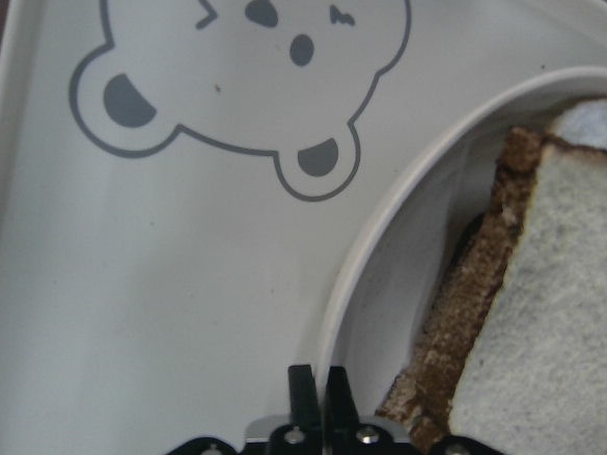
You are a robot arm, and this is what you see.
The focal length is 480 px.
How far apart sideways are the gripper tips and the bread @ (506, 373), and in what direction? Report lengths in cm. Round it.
7 to the right
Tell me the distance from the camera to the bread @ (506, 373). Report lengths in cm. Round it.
16
